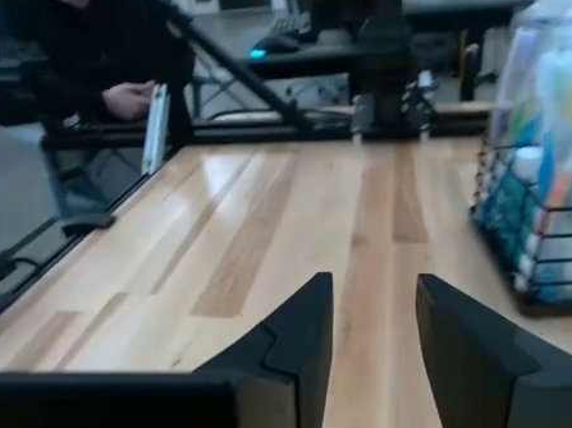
Q: What distance is point 113,221 from the camera at (centimetres)? Number only.
A: 54.6
Q: Distance of point 50,397 from the lens (centimetres)? Number only.
A: 3.7
Q: Depth of point 447,360 from the viewer (centimetres)? Number only.
A: 7.7
Q: Point 392,322 or point 173,14, which one's closer?
A: point 392,322
Q: Point 282,176 is how far from the camera (centimetres)? Number only.
A: 59.6
Q: In the actual world, point 113,221 is how far from point 447,360 (centimetres)? Number only.
A: 52.9
